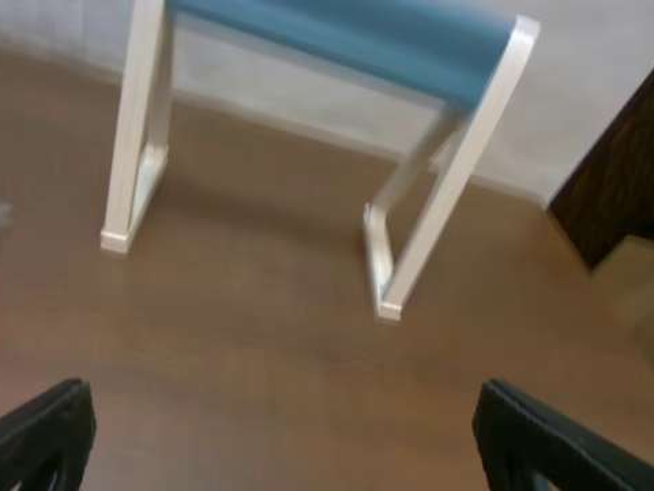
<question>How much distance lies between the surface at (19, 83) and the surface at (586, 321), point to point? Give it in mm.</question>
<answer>Roughly 793 mm.</answer>
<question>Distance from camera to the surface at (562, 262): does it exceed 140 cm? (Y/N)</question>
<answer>N.</answer>
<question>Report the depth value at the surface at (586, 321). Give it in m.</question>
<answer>That's 0.615 m.</answer>
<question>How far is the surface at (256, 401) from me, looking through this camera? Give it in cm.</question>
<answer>35.9 cm, roughly.</answer>
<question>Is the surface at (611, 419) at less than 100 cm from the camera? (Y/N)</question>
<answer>Y.</answer>
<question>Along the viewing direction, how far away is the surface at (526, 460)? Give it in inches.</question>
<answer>I'd estimate 3.2 in.</answer>
